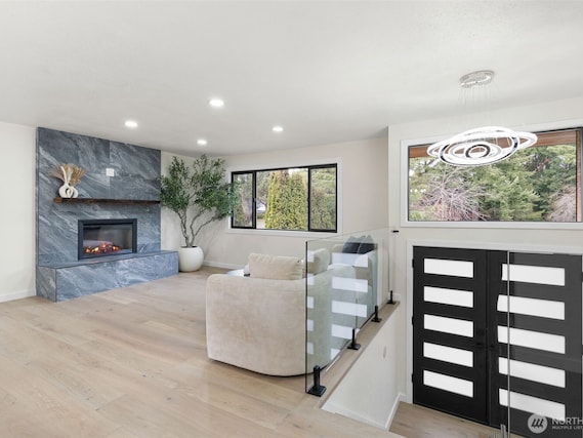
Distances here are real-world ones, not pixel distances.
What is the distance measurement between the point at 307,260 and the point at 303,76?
5.45 feet

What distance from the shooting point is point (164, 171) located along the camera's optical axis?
6.35m

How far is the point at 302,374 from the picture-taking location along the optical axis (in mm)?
2359

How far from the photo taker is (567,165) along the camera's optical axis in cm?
318

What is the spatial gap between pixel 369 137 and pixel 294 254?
2598 mm

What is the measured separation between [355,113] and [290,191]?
8.40 feet

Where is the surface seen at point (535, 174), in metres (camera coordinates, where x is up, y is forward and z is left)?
(0.50, 3.34, -2.76)

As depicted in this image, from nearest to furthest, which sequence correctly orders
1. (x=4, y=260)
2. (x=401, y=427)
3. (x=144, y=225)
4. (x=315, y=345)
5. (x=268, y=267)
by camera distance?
(x=315, y=345) < (x=268, y=267) < (x=401, y=427) < (x=4, y=260) < (x=144, y=225)

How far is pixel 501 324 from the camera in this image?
337 cm

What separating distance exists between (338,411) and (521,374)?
2073 millimetres

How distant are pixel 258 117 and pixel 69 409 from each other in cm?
334

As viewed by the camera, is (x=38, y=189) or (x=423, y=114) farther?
(x=38, y=189)

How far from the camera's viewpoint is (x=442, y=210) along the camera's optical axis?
3.77 m

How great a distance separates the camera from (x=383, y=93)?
9.92 ft

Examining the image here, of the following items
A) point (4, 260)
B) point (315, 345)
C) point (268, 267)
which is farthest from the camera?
point (4, 260)

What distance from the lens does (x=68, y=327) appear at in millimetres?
3283

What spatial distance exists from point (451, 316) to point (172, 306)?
11.9 ft

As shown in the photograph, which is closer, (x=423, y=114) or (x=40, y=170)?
(x=423, y=114)

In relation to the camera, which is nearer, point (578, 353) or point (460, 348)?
point (578, 353)

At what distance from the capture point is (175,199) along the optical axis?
240 inches

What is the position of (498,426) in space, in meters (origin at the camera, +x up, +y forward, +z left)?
(-2.27, 3.25, -2.27)

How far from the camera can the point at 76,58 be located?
240cm

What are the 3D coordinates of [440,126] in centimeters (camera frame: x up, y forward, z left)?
(117, 377, -189)
